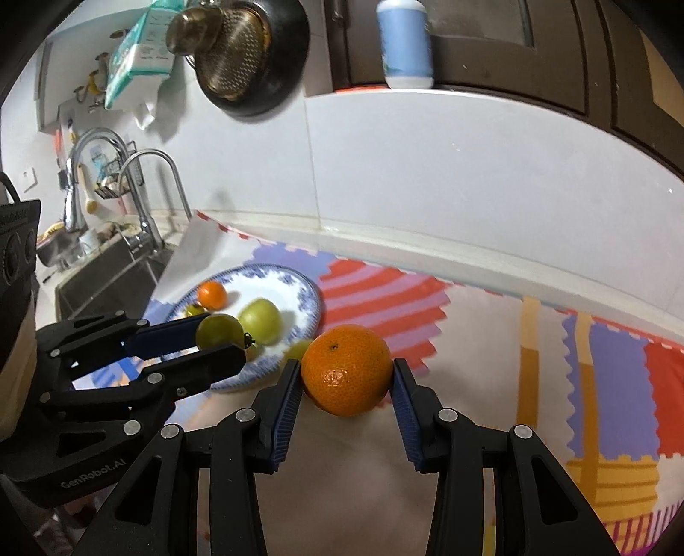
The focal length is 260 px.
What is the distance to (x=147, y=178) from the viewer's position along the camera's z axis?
572 mm

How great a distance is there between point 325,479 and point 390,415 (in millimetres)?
78

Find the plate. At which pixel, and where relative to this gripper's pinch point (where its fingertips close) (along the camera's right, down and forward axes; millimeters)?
[309, 294], offset (-46, -36, 197)

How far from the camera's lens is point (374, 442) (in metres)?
0.191

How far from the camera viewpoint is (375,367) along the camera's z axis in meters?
0.102

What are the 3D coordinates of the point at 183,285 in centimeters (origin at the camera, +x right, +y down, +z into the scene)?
(-29.2, -1.7, 40.9)

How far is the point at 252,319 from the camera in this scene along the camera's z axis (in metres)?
0.255

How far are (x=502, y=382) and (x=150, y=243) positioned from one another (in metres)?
0.780

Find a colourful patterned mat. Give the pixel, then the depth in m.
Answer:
[470,324], 0.278 m

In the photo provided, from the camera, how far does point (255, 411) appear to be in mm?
78

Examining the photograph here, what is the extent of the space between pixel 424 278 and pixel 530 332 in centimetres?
15.6

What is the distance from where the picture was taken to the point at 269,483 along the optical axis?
16.4 cm

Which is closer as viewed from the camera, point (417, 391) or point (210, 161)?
point (417, 391)

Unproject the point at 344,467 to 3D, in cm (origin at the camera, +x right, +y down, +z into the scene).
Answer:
(-0.1, 13.5, 17.5)

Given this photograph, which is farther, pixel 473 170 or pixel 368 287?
pixel 368 287

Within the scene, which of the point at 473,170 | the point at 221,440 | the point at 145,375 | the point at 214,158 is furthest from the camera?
the point at 214,158

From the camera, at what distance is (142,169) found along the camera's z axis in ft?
1.834

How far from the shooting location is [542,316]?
0.263m

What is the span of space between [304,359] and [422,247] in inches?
10.55
